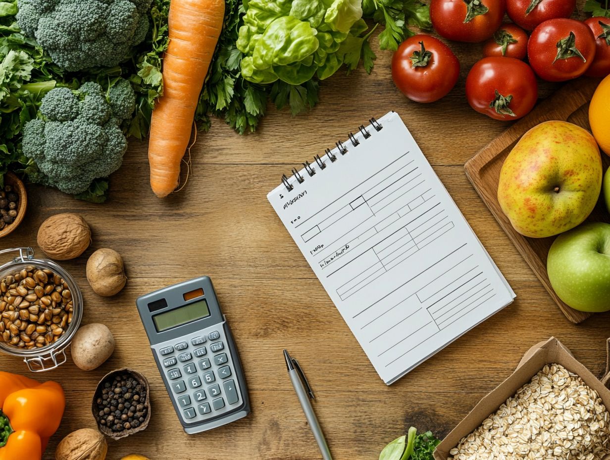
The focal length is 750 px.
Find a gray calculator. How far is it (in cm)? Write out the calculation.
Position in the image: (195, 354)
Opposite edges: (171, 286), (221, 425)
Apparent size = √((221 − 171)² + (425 − 286)²) = 148 px
True size ≈ 13.8 cm
Depth = focal length × true size / apparent size = 750 × 13.8 / 148 = 69.9 cm
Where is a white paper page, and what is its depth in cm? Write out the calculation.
Position in the image: (392, 249)
Opposite edges: (331, 152), (449, 342)
Apparent size = √((449 − 331)² + (342 − 152)²) = 224 px
True size ≈ 21.1 cm
Depth = focal length × true size / apparent size = 750 × 21.1 / 224 = 70.6 cm
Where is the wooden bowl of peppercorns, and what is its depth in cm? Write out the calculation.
Position in the image: (122, 404)
Opposite edges: (116, 439), (127, 369)
Apparent size = √((127 − 116)² + (439 − 369)²) = 71 px
True size ≈ 6.7 cm
Depth = focal length × true size / apparent size = 750 × 6.7 / 71 = 70.8 cm
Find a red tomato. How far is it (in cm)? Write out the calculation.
Position in the image: (501, 88)
Opposite edges: (466, 81), (537, 95)
Apparent size = √((537 − 466)² + (95 − 81)²) = 72 px
True size ≈ 6.5 cm
Depth = focal length × true size / apparent size = 750 × 6.5 / 72 = 67.7 cm
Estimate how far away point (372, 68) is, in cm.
70.0
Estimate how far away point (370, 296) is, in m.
0.706
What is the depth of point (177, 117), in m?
0.686
